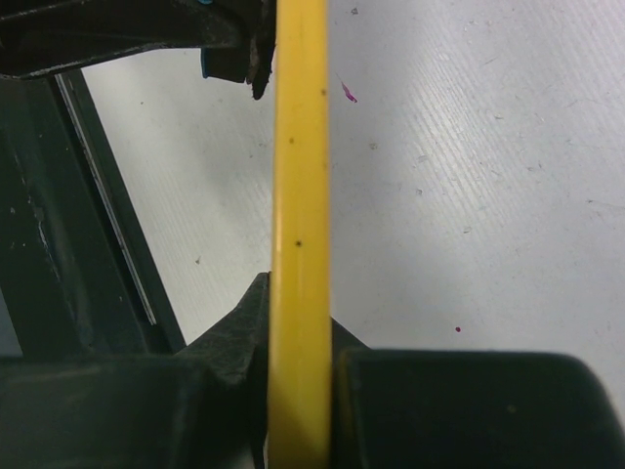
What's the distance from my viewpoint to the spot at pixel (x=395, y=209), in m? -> 0.283m
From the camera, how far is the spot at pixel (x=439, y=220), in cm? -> 27.5cm
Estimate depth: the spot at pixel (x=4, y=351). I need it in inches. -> 15.1in
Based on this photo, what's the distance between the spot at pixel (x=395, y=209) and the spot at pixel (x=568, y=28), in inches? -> 5.7in
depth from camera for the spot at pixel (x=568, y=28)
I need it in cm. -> 25.6cm
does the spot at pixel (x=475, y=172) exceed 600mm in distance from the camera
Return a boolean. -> false
